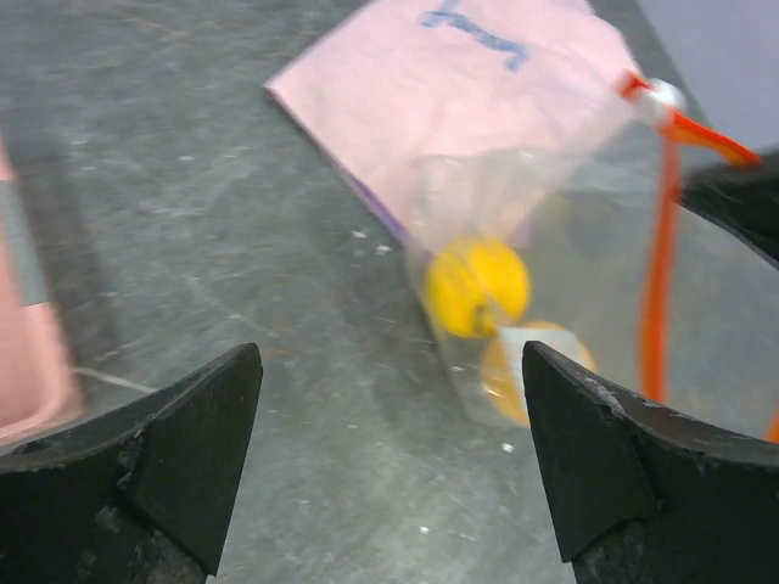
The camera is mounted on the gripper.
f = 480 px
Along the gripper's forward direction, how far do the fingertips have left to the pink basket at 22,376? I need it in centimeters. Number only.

8

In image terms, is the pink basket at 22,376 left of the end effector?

Yes.

